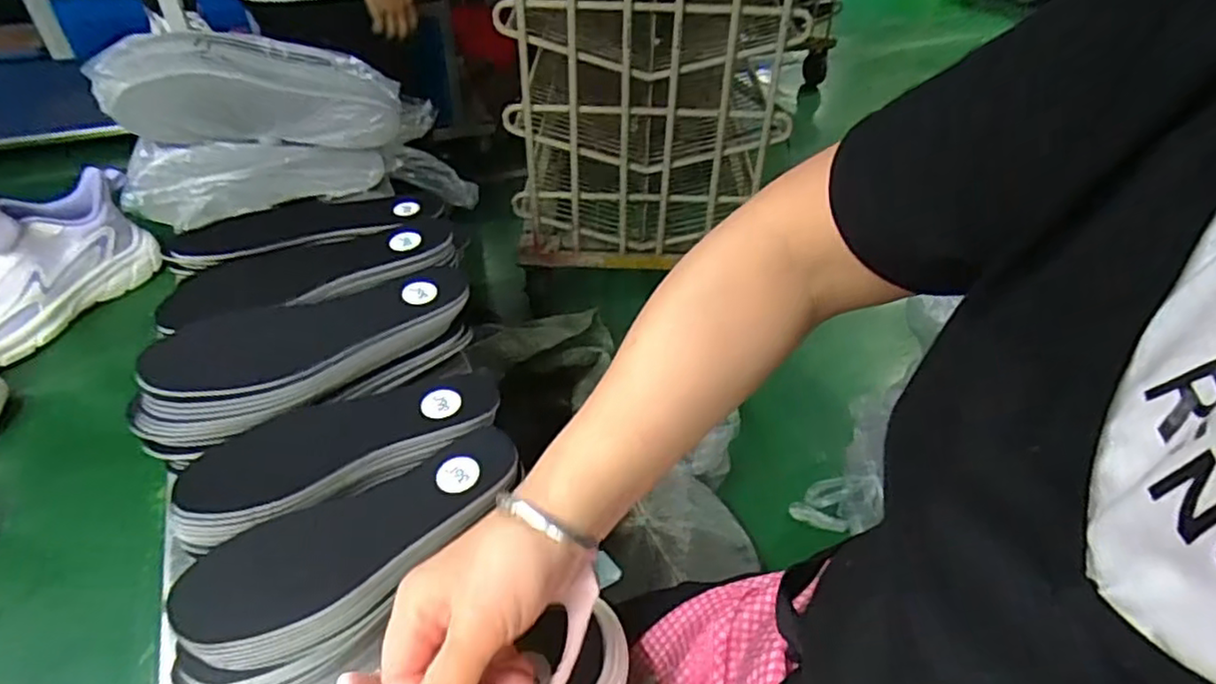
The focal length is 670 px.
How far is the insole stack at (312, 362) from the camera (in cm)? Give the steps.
Endpoints: (131, 418), (462, 270)
Actual size ≈ 28.5 cm
Size in the image = √((462 - 131)² + (418 - 270)²) = 363 px
Distance from the camera = focal length × actual size / size in the image = 670 × 28.5 / 363 = 52.6 cm
